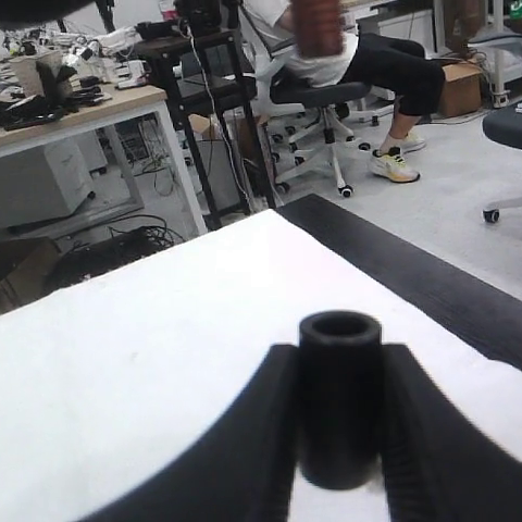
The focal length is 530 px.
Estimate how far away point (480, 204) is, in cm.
222.9
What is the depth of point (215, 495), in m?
0.065
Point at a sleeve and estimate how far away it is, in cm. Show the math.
Location: (338, 419)
Endpoints: (340, 310), (340, 489)
Size in the image = 489 - 310 = 179 px
True size ≈ 3.7 cm
Distance = focal length * true size / size in the image = 530 * 3.7 / 179 = 11.0 cm
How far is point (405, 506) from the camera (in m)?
0.090
